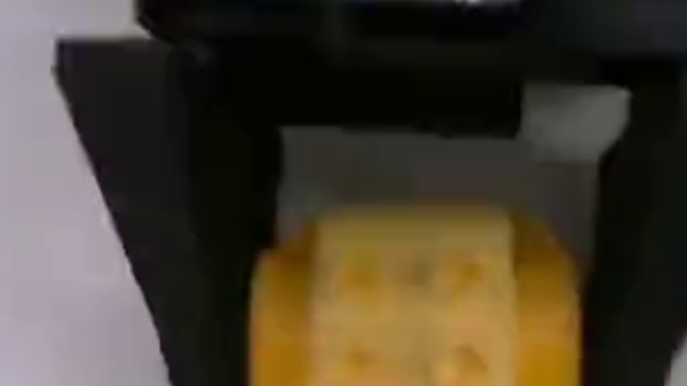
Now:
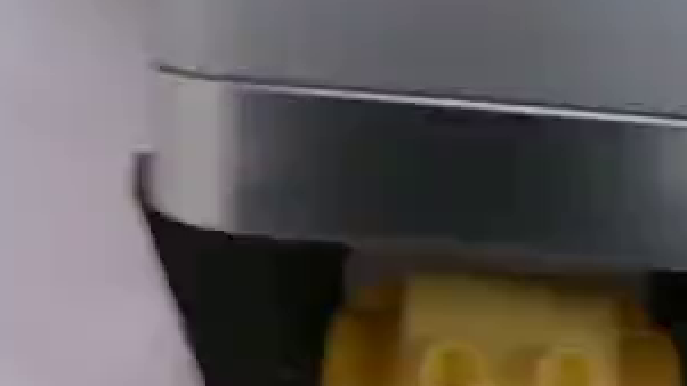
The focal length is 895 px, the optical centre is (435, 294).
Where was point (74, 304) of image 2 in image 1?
[76, 238]
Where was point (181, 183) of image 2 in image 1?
moved
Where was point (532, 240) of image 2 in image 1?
moved
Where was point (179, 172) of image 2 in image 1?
moved
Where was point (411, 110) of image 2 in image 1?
moved
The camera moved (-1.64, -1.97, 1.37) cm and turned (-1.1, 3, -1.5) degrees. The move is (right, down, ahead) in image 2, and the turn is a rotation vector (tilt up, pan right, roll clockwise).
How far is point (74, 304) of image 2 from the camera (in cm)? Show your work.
Same point in image 1: (76, 238)
Lens distortion: small
With the camera's turn undone = (76, 238) rotated by (1.1, -3, 1.5) degrees = (22, 209)
Parallax in y = 209 − 304 = -95 px
Pixels from centre = 209 − 294 = -85 px
Depth = (focal length × move down − pixels from centre × move ahead) / parallax = (895 × (-1.97) − (-85) × 1.37) / (-95) = (-1763.15 − (-116.45)) / (-95) = -1646.7 / (-95) = 17.3 cm
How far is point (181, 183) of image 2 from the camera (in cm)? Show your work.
Same point in image 1: it moved, so can't triangulate
Depth ≈ 8.0 cm
